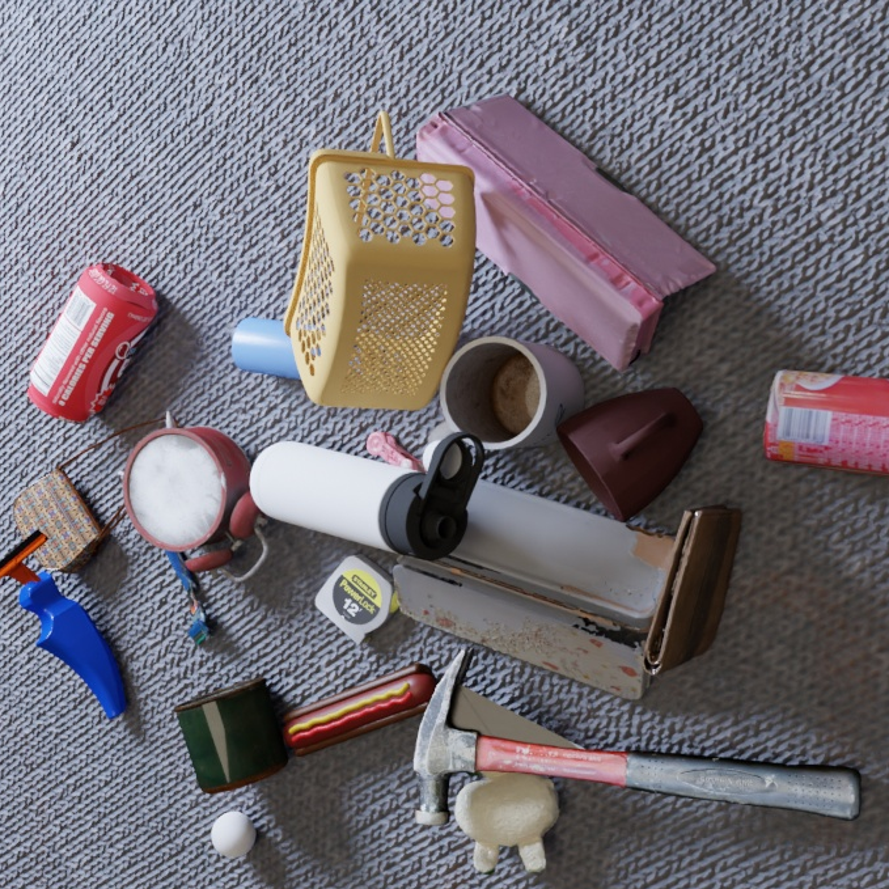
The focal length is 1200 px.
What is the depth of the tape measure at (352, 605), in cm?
103.6
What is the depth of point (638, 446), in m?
0.836
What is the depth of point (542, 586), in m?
0.907
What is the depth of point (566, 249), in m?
0.870
